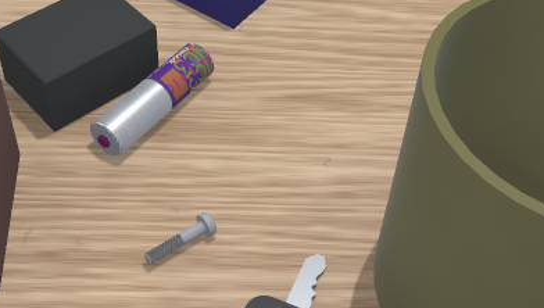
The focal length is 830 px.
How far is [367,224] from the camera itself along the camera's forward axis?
26.8 centimetres

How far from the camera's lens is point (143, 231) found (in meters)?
0.26

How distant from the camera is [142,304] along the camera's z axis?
24.6 centimetres

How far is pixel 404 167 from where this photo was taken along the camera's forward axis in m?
0.21

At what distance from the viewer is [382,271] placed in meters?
0.24

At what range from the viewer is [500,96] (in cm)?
24.8

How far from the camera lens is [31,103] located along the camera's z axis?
29.0 cm

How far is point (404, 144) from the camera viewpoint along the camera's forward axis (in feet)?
0.70
